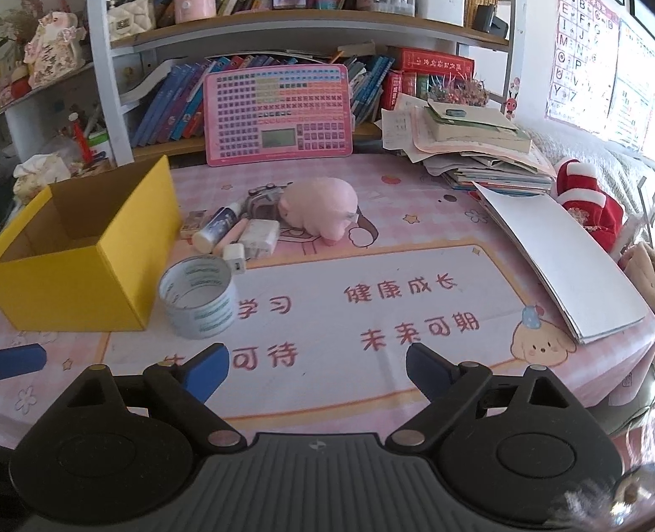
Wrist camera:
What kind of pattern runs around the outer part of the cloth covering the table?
Pink and white checks
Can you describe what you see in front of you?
I see a cluttered desk with a printed cloth, a yellow box, a roll of tape, a pink pig and stacks of paper, with bookshelves behind it and black gripper parts in the foreground.
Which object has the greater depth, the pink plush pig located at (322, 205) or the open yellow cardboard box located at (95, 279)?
The pink plush pig lies farther out.
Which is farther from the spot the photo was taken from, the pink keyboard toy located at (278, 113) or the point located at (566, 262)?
My answer is the pink keyboard toy.
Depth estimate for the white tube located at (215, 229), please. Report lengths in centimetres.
38.6 centimeters from the camera.
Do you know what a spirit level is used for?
It is used to check whether a surface is perfectly horizontal or vertical.
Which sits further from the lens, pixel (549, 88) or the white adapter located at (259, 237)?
I'd go with pixel (549, 88).
